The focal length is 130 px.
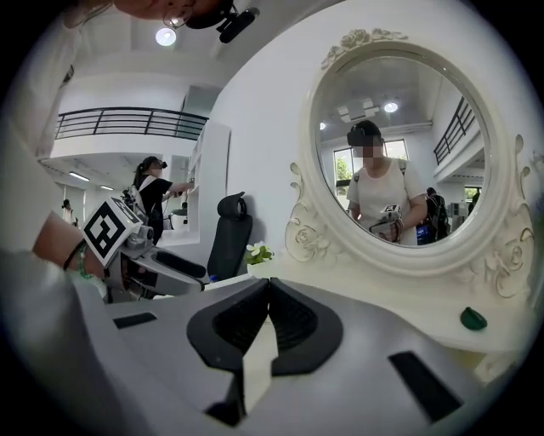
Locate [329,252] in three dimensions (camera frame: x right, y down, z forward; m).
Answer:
(0.145, 0.096, 0.311)

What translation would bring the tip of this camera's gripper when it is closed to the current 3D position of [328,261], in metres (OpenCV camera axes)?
(0.151, 0.066, 0.204)

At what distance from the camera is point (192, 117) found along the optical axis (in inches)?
100.39

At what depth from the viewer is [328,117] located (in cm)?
31.9

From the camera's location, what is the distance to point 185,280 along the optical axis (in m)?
0.136

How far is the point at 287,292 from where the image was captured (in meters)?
0.081

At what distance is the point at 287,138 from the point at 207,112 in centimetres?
421.0

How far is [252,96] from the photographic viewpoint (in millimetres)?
816

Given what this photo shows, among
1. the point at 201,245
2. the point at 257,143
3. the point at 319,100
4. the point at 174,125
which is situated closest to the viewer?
the point at 319,100

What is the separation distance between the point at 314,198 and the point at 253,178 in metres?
0.520

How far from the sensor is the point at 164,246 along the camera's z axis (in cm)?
80.6

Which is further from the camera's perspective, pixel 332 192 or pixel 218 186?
pixel 218 186

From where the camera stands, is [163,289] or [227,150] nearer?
[163,289]

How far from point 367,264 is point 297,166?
321 mm

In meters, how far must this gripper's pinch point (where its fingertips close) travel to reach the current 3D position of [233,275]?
0.592

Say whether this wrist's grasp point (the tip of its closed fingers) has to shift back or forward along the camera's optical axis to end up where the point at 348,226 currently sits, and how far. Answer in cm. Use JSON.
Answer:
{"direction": "forward", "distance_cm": 15.8}

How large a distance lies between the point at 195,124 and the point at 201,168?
2.921m

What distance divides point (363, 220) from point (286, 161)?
397 mm

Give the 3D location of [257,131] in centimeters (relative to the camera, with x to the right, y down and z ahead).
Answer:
(-9.7, -53.0, 72.6)

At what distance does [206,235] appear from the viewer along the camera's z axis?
1028mm

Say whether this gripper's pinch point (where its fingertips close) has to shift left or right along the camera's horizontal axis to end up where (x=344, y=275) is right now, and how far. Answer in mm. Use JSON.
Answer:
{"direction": "right", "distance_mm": 183}

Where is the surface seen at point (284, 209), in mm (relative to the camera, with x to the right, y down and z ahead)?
(48, -28, 559)

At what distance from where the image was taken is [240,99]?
1013 mm

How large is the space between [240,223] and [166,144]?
321.0cm

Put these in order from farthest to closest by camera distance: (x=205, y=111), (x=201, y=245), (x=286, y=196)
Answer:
(x=205, y=111), (x=201, y=245), (x=286, y=196)

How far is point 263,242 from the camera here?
67.4 centimetres

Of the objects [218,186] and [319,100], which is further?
[218,186]
